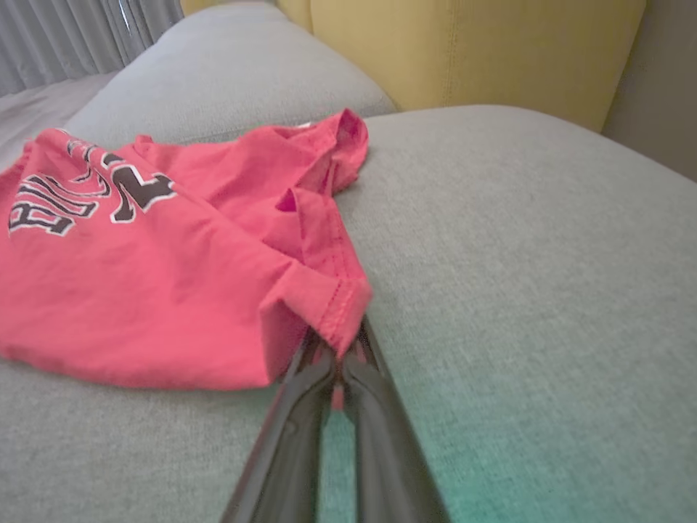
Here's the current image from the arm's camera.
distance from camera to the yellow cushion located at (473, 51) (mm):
487
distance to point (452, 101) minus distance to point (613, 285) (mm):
359
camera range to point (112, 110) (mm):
553
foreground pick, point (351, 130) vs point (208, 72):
point (351, 130)
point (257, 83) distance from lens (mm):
575
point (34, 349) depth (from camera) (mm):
140
